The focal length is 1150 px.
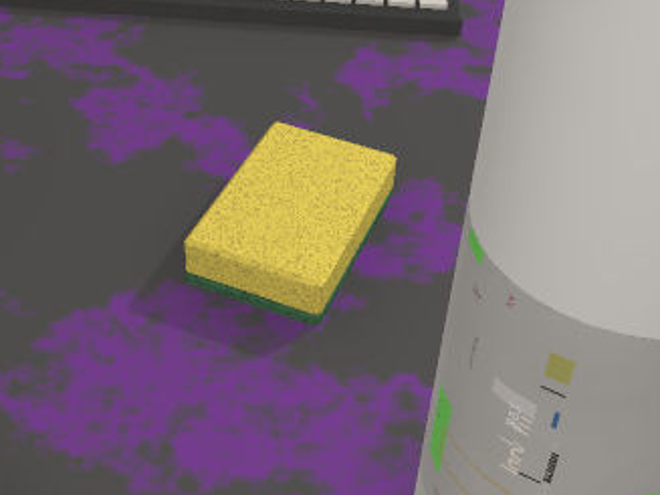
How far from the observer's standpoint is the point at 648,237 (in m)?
0.270

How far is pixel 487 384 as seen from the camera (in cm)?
33.0

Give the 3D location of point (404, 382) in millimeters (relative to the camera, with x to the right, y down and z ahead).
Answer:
(31, 56, 481)

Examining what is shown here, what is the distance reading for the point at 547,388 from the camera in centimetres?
31.3

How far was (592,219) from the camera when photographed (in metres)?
0.274

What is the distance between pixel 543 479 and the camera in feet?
1.099

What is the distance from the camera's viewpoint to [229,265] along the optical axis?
1.628 feet

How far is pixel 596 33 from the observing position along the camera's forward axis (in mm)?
247

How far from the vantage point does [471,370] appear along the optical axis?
1.100ft

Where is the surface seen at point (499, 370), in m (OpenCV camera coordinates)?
(0.047, 0.034, 0.323)

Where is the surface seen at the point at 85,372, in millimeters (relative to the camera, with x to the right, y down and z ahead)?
(-100, 51, 472)

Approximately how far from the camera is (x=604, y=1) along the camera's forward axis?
0.806 feet
